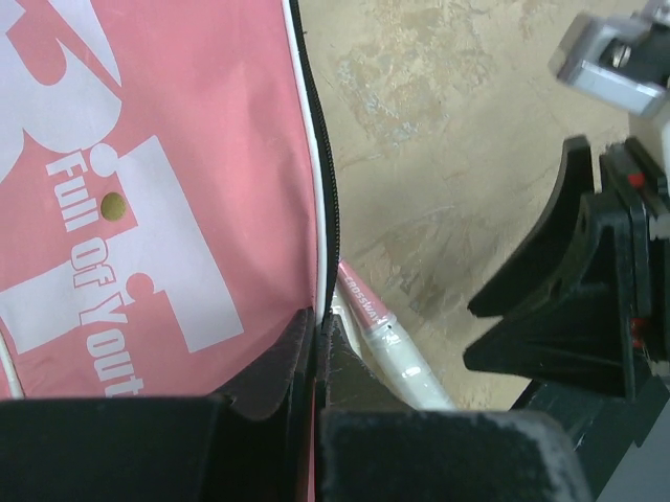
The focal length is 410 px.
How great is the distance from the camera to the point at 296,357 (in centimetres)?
9.8

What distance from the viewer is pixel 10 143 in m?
0.18

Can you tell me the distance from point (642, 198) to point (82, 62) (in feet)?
0.77

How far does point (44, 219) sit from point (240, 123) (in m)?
0.10

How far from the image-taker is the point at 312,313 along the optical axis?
137 millimetres

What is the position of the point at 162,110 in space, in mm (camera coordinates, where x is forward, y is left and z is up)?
(164, 72, 58)

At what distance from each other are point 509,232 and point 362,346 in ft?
0.53

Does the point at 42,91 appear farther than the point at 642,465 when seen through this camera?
No

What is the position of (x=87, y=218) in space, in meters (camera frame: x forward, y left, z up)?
(0.171, 0.107, 0.015)

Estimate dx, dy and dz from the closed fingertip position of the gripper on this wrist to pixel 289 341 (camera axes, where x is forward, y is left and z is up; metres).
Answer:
(-0.038, 0.006, 0.001)

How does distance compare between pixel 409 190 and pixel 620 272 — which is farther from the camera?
pixel 409 190

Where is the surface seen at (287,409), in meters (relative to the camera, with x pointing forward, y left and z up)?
(0.070, 0.009, -0.027)

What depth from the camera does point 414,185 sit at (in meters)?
0.30

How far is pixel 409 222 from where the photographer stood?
30.1cm

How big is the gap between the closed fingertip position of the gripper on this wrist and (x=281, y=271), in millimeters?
23

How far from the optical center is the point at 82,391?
0.548 feet

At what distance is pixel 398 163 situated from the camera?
300 millimetres

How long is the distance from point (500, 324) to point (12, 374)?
0.747ft

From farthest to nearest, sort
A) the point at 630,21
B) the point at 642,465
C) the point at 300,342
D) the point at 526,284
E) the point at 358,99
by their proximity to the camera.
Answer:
the point at 642,465, the point at 358,99, the point at 526,284, the point at 630,21, the point at 300,342

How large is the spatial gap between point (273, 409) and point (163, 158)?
0.13 m

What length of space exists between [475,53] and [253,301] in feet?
0.97

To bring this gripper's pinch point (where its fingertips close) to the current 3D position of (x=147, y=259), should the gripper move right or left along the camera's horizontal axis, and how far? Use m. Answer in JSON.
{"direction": "left", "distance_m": 0.070}

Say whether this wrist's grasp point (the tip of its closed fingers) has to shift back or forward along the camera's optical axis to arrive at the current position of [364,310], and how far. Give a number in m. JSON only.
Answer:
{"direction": "forward", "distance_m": 0.101}

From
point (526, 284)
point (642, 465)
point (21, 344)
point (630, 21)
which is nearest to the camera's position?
point (630, 21)

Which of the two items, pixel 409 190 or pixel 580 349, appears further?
pixel 409 190

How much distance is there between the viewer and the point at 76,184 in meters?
0.17

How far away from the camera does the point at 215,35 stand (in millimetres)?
162
